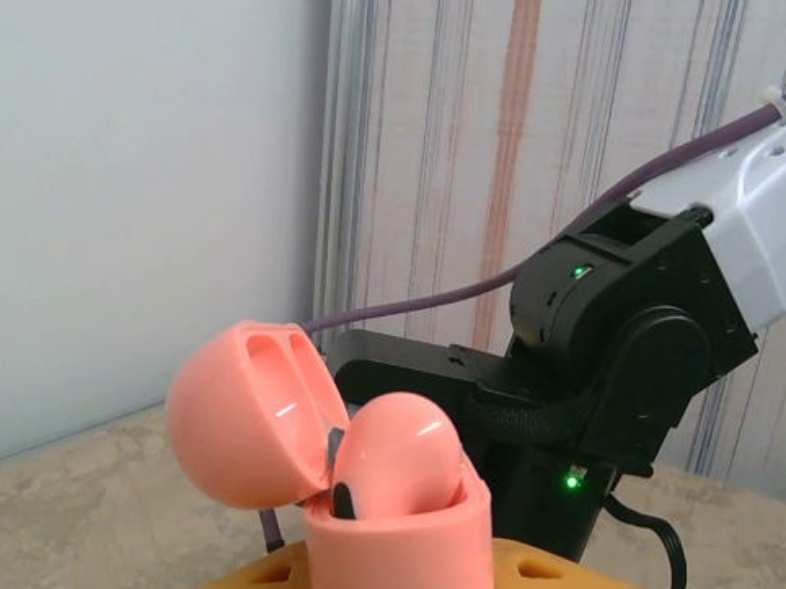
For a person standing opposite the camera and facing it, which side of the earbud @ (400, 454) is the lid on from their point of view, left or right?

right

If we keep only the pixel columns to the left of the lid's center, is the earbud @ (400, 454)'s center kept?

no

